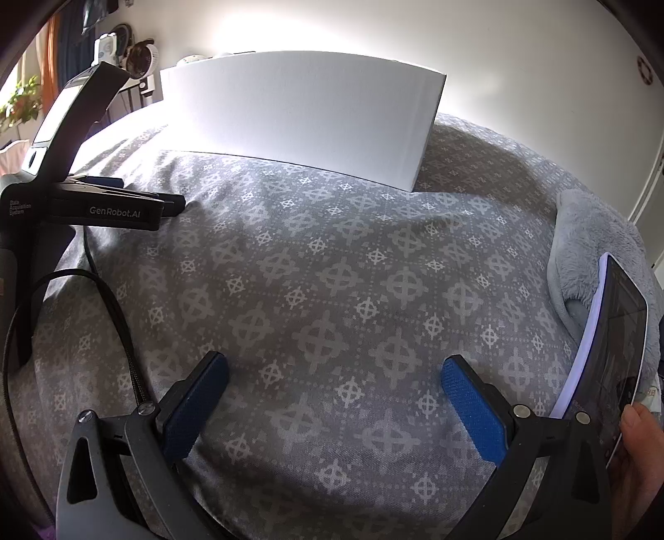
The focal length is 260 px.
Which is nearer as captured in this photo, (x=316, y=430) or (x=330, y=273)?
(x=316, y=430)

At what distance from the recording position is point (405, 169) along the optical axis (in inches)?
7.47

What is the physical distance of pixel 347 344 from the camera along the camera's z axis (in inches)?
4.89

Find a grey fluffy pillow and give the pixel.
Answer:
[598,249]

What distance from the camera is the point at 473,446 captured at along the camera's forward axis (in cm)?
9.0

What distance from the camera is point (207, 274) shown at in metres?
0.145

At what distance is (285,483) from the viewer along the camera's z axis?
80 millimetres

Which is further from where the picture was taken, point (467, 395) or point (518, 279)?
point (518, 279)

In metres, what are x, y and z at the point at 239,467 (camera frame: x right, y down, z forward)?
(-0.038, 0.082, 0.082)

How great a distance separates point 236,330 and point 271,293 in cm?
2.9

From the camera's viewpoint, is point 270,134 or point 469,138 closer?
point 270,134

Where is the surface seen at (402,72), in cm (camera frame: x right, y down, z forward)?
(5.0, -13.5, 12.4)

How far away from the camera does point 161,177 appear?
0.205 metres

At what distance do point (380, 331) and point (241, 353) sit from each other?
0.072 meters

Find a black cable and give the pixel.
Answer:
(111, 312)

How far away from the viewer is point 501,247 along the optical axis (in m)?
0.176

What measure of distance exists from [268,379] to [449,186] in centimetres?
22.9

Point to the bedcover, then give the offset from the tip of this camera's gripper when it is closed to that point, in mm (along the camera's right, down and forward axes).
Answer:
[332,270], offset (1, -40, 22)

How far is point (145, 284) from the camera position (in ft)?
0.445

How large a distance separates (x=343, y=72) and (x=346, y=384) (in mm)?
194

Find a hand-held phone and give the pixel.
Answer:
(610, 353)
